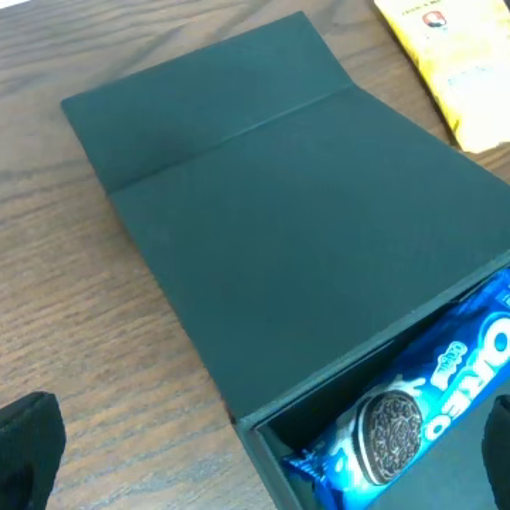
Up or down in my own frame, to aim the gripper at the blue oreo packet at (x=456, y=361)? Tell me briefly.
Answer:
Shift down.
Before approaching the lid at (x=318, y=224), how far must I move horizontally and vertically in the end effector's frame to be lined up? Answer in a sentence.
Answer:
The gripper should go 28 mm to the right and 27 mm down.
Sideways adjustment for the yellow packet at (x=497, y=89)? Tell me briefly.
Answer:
My estimate is 167 mm to the right.
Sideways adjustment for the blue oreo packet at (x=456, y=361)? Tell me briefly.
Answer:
My estimate is 105 mm to the right.
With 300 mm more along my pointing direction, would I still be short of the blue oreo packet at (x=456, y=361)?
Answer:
No.
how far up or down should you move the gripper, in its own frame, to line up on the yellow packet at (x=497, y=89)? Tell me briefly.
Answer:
The yellow packet at (x=497, y=89) is 34 mm up.
